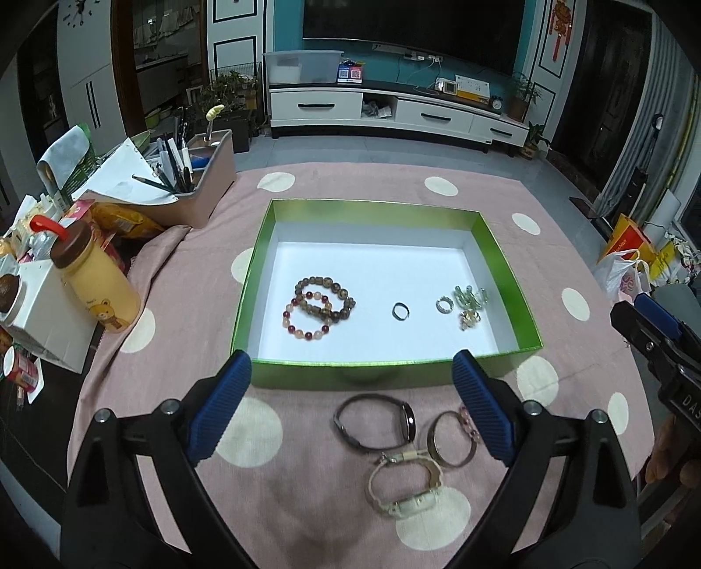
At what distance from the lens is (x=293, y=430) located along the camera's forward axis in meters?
0.212

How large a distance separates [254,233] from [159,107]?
3.290 m

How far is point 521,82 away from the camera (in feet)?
4.848

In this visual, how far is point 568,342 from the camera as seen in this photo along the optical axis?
0.283m

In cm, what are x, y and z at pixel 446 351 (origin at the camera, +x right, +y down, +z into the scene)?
(10.4, 8.1, 27.3)

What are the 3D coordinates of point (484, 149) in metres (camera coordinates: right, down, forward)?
(1.088, -1.036, 1.810)

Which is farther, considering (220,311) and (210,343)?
(220,311)

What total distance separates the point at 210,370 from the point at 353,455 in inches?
6.44

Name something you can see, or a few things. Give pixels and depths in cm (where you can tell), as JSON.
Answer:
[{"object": "yellow bear bottle", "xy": [99, 285]}, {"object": "dark ring", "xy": [400, 311]}, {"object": "white watch", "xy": [405, 486], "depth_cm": 18.2}, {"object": "silver ring", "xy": [444, 304]}, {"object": "green box", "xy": [386, 367], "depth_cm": 18.9}, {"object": "dark watch", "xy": [373, 421], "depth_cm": 22.3}]

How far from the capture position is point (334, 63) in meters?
1.274

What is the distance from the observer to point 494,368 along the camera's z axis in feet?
0.726

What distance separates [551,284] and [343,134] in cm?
172.6

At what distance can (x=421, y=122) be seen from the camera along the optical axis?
1618 mm

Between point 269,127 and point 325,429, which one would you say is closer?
point 325,429

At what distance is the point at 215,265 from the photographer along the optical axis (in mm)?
326

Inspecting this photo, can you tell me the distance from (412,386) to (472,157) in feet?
6.479

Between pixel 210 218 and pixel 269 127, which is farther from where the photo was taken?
pixel 269 127

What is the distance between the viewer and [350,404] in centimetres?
23.3
